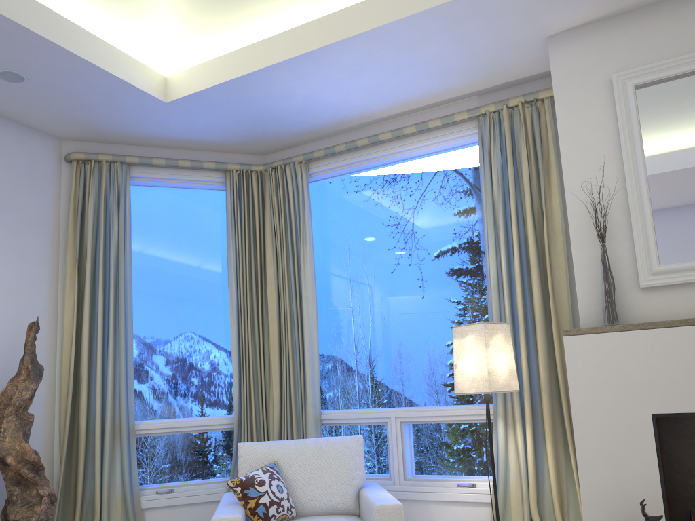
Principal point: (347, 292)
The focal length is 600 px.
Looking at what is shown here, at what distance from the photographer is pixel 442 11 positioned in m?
2.55

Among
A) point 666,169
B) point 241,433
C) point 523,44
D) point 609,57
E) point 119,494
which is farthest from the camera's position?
point 241,433

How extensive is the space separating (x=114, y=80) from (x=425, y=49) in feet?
5.01

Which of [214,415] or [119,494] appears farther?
[214,415]

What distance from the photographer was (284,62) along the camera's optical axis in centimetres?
288

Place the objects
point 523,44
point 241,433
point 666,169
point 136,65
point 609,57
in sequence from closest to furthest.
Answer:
point 666,169 < point 609,57 < point 523,44 < point 136,65 < point 241,433

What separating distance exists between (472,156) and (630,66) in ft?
3.16

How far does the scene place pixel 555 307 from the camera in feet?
9.57

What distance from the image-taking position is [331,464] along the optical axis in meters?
2.94

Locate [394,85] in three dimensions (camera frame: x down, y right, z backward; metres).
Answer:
(-1.09, 0.25, -3.15)

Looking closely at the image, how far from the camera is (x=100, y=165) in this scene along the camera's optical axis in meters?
3.60

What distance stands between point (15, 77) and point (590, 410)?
301 cm

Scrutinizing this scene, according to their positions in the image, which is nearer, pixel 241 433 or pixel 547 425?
pixel 547 425

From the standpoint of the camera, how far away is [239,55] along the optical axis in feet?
9.85

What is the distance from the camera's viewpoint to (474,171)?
3365 millimetres

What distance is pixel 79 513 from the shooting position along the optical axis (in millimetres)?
3201

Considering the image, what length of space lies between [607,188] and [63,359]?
9.62ft

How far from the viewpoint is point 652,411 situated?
2.31 metres

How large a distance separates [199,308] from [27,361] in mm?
1031

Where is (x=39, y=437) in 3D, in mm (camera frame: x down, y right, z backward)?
(781, -1658, -3231)

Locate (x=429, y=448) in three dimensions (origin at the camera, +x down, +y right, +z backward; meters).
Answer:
(0.84, 0.44, -3.23)

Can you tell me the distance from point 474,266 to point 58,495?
8.35ft

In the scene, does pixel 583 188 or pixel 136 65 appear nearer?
pixel 583 188
